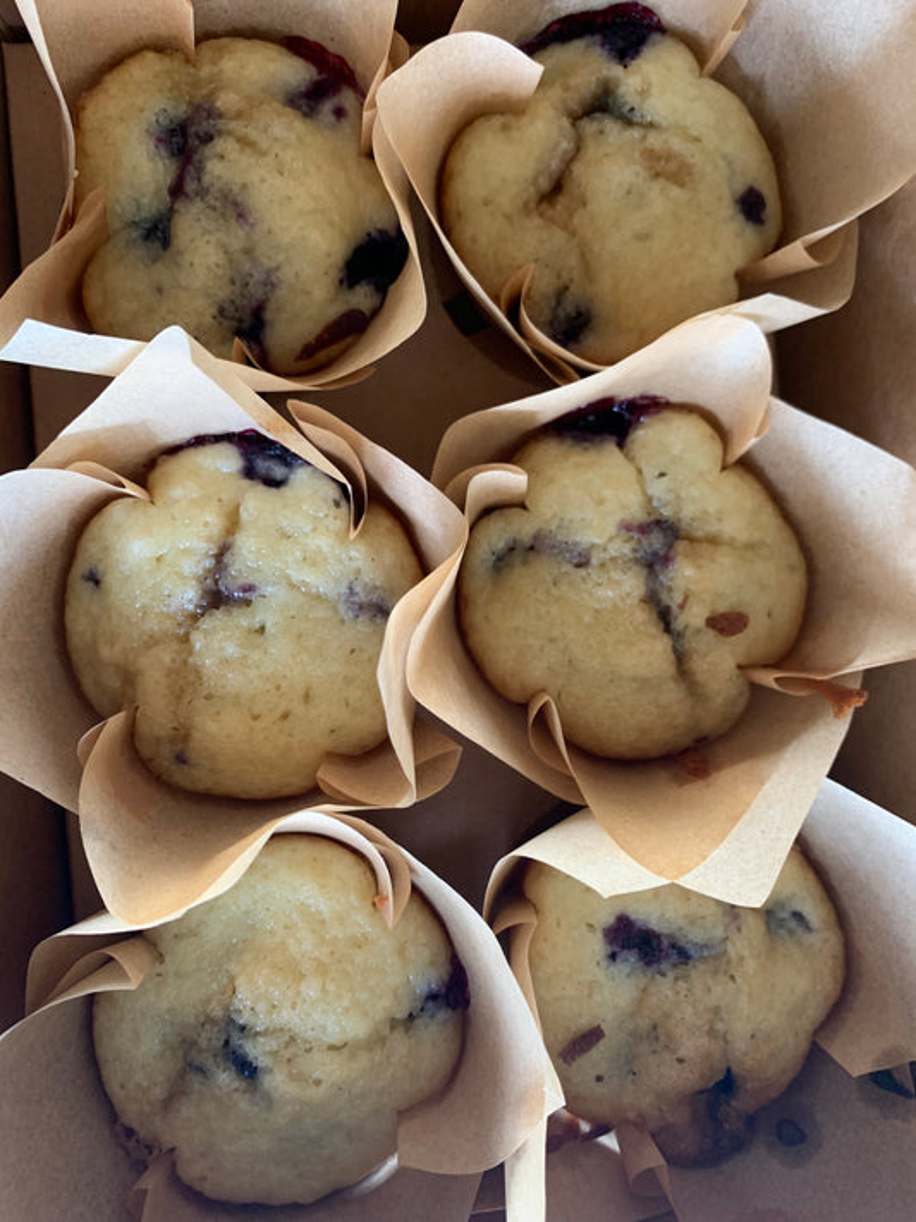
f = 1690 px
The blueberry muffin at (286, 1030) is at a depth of 30.7 centimeters.
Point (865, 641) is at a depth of 30.3 centimeters.
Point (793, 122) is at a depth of 33.2 centimeters.
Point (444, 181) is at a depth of 32.6 centimeters.
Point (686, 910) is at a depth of 32.4 centimeters.
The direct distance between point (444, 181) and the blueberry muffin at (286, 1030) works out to 16.3 centimeters.
